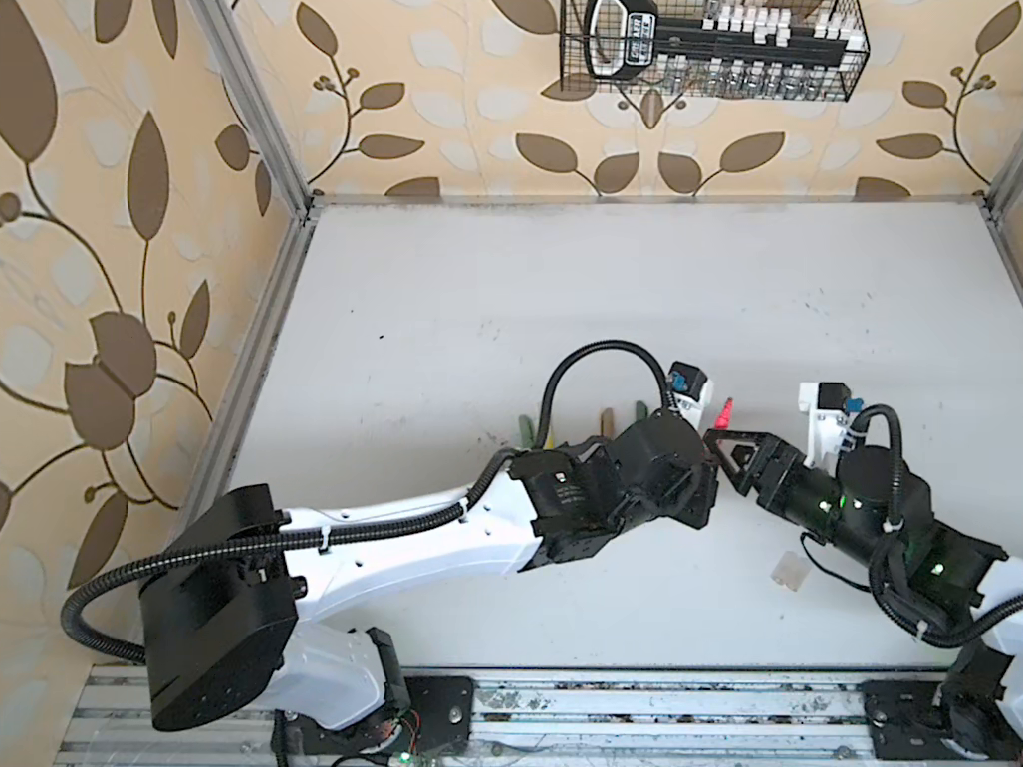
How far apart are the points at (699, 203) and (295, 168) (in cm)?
67.6
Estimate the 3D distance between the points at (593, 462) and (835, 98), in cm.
55.9
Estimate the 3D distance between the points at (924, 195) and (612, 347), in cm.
76.6
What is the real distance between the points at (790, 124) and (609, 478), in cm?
74.3
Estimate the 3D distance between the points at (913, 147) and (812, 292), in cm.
30.2
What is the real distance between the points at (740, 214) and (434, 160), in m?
0.510
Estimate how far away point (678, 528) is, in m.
0.890
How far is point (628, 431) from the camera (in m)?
0.591
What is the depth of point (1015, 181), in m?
1.189
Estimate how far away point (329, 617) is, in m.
0.454
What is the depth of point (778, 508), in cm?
71.2
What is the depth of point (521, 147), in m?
1.186
